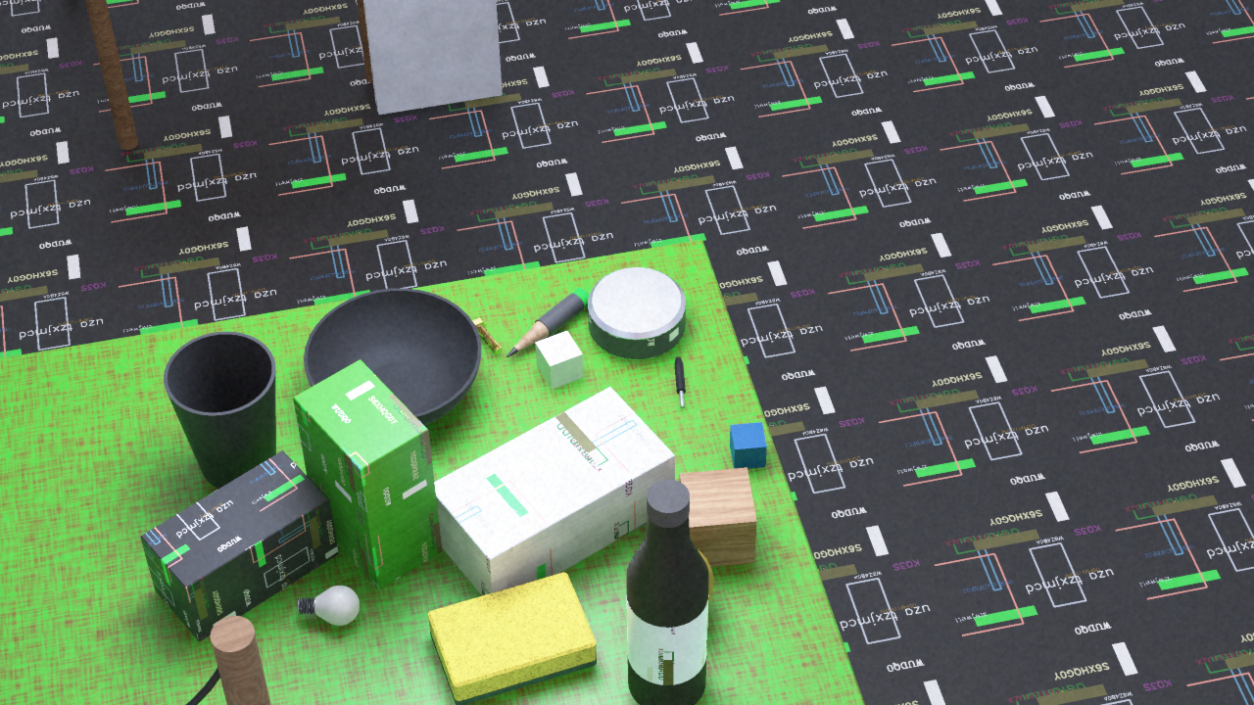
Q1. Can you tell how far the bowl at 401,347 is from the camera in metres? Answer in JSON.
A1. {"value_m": 2.01}

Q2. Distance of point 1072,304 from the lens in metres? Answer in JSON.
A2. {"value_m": 3.19}

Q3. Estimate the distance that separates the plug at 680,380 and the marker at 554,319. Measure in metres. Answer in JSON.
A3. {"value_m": 0.13}

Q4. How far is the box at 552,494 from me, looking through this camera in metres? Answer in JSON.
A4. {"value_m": 1.83}

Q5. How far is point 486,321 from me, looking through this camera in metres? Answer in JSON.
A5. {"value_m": 2.04}

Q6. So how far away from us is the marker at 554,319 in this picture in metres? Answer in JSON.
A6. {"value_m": 2.02}

